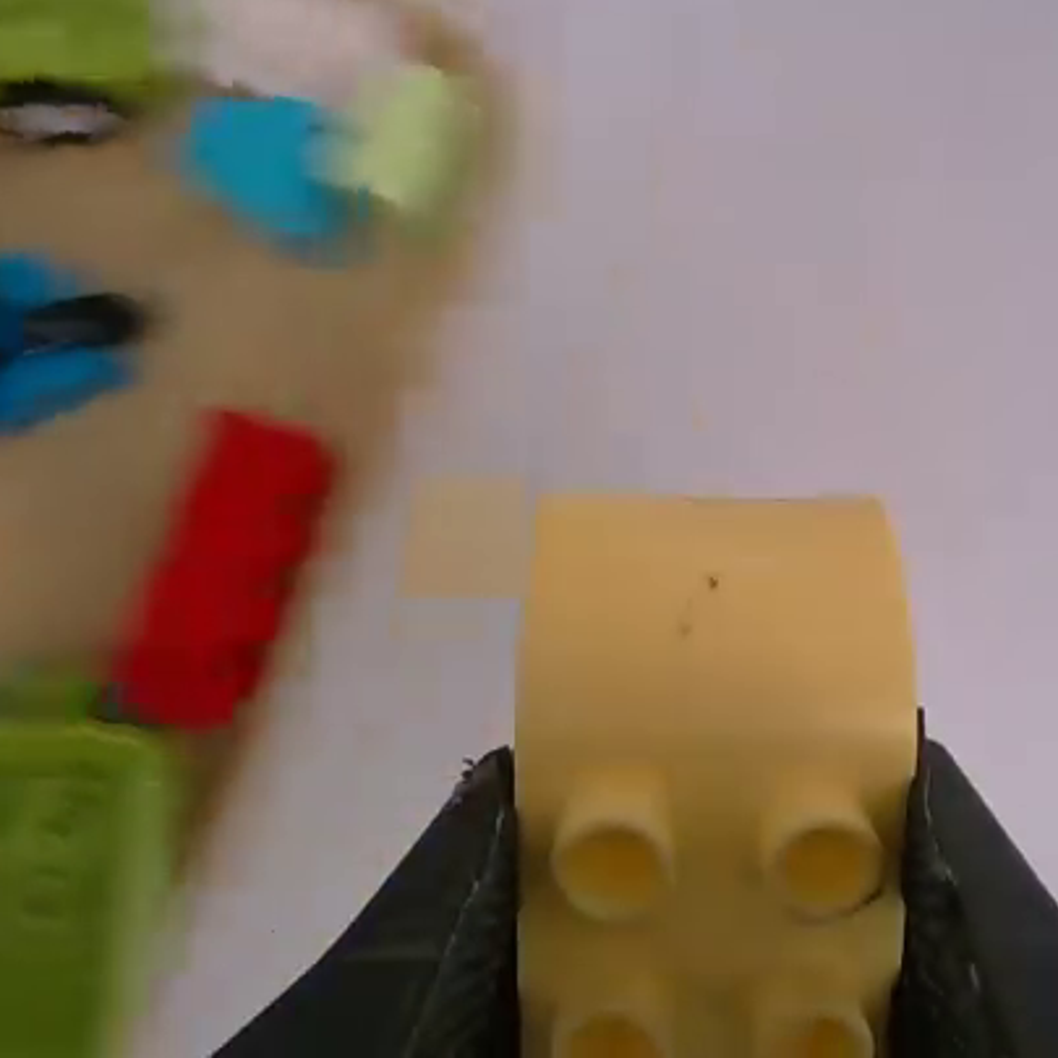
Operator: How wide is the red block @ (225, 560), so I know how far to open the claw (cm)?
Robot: 2.9
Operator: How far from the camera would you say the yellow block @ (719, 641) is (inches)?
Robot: 3.2
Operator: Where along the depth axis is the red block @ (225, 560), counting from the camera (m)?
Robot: 0.219
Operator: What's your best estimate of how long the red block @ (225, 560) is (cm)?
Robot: 6.8
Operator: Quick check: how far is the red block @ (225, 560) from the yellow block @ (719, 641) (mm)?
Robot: 171
